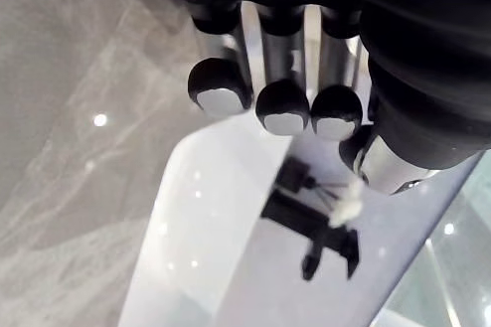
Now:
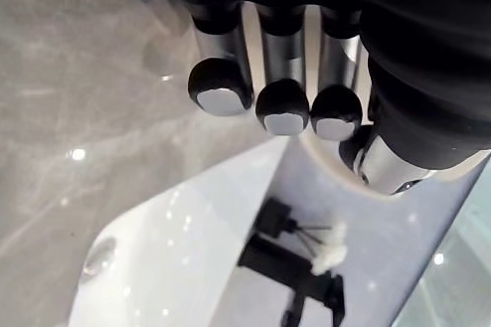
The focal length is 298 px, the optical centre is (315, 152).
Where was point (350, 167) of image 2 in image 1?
on the gripper
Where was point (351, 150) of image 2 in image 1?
on the gripper
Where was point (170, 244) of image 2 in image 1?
[200, 193]
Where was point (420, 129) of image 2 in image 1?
on the gripper
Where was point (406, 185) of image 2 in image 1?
on the gripper
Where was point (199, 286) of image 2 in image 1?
[225, 233]
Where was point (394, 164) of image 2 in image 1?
on the gripper
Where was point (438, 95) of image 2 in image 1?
on the gripper
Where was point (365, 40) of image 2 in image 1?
on the gripper
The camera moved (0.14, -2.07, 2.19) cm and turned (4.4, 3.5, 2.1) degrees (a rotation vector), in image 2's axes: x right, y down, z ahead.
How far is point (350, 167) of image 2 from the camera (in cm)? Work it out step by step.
Same point in image 1: it moves with the camera, so can't triangulate
Depth by eye ≈ 12.4 cm
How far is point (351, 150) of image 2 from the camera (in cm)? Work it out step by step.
Same point in image 1: it moves with the camera, so can't triangulate
Depth by eye ≈ 11.7 cm
